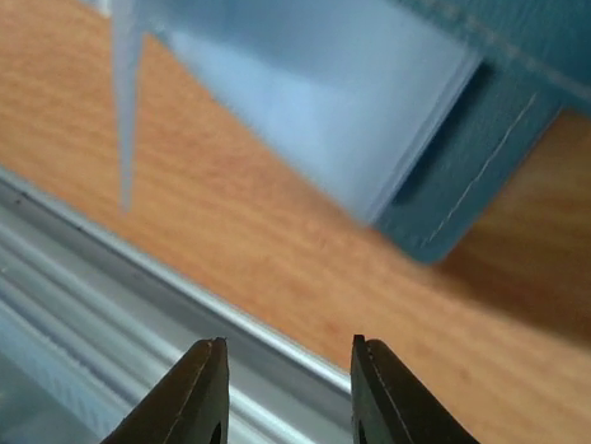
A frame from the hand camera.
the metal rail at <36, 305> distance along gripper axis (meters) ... 0.136
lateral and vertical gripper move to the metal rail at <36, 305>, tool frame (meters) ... left by 0.133; down by 0.097
